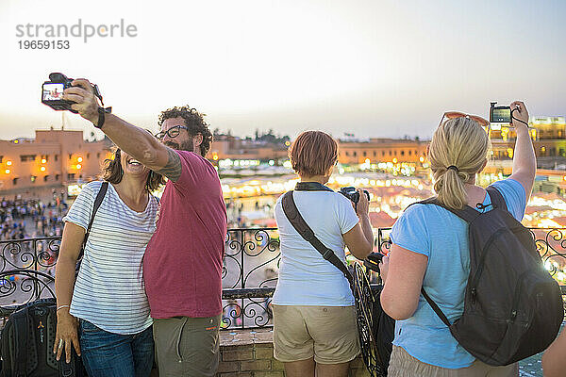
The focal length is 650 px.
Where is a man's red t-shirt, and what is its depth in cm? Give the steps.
Pixel: (187, 245)
Edge pixels: (179, 315), (198, 156)
Span in the image = sqrt((198 - 179)**2 + (315 - 156)**2) = 160 px
Actual span ~ 50.1 cm
Distance from the camera = focal length * actual span / span in the image = 650 * 50.1 / 160 = 203.5 cm
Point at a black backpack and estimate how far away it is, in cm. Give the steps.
Pixel: (504, 288)
Edge pixels: (489, 187), (513, 362)
Span in the image = sqrt((513 - 489)**2 + (362 - 187)**2) = 177 px
Actual span ~ 46.0 cm
Distance from the camera = focal length * actual span / span in the image = 650 * 46.0 / 177 = 168.9 cm
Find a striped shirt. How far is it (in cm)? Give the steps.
Pixel: (112, 262)
Edge pixels: (108, 185), (114, 332)
Span in the image = sqrt((114 - 108)**2 + (332 - 185)**2) = 147 px
Actual span ~ 47.5 cm
Distance from the camera = focal length * actual span / span in the image = 650 * 47.5 / 147 = 210.0 cm
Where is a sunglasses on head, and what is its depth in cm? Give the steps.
Pixel: (464, 115)
Edge pixels: (442, 115), (489, 122)
Span in the image = sqrt((489 - 442)**2 + (122 - 115)**2) = 48 px
Actual span ~ 14.7 cm
Distance from the camera = focal length * actual span / span in the image = 650 * 14.7 / 48 = 199.1 cm
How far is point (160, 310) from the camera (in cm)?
206.9
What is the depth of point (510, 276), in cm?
167.5
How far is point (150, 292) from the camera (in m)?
2.097
